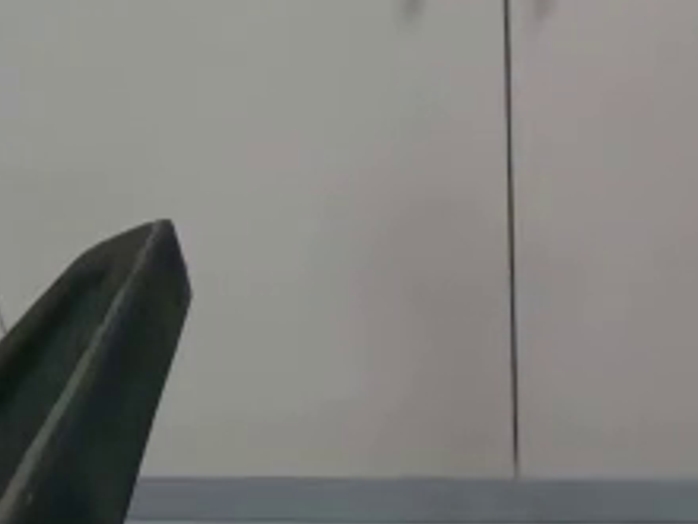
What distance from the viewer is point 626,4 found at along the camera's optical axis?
659 mm

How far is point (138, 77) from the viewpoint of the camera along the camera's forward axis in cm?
74.6

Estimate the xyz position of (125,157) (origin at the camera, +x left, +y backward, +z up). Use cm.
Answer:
(15.9, -78.3, 7.6)

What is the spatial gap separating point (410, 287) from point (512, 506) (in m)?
0.302

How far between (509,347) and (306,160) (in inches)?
8.97

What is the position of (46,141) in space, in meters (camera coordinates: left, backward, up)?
(0.216, -0.787, 0.087)

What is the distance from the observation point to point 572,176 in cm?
73.7

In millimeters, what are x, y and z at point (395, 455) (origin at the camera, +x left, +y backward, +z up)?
(-44, -920, -174)

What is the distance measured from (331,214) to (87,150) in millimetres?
182

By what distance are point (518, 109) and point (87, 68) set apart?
0.301 meters

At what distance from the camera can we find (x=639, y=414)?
0.855 metres

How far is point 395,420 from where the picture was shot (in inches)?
35.31

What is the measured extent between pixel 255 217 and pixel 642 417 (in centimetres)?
36.7

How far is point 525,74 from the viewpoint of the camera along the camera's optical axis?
2.287 feet

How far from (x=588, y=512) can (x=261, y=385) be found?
13.73 inches

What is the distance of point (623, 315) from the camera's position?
799 millimetres

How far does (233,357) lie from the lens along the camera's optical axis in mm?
877

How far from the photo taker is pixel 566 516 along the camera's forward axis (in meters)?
0.986
